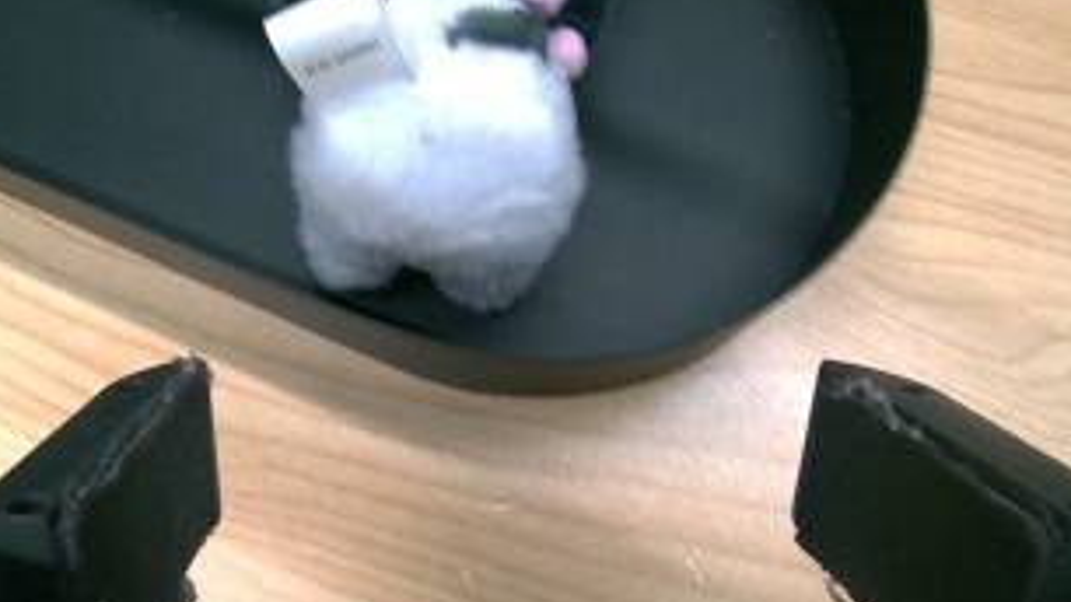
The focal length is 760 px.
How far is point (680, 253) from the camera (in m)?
0.169
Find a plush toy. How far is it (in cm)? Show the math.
Pixel: (435, 162)
Edges: (295, 133), (575, 133)
Span in the image = 575 - 295 = 280 px
Physical span ≈ 4.6 cm
Depth = focal length * physical span / span in the image = 760 * 4.6 / 280 = 12.5 cm
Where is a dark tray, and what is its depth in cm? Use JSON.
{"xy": [71, 71], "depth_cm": 18.4}
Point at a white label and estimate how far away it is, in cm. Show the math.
Pixel: (334, 40)
Edges: (288, 70), (390, 24)
Span in the image = sqrt((390 - 288)^2 + (70 - 24)^2) = 112 px
Physical span ≈ 1.7 cm
Depth = focal length * physical span / span in the image = 760 * 1.7 / 112 = 11.5 cm
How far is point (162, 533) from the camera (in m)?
0.082
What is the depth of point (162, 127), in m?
0.180
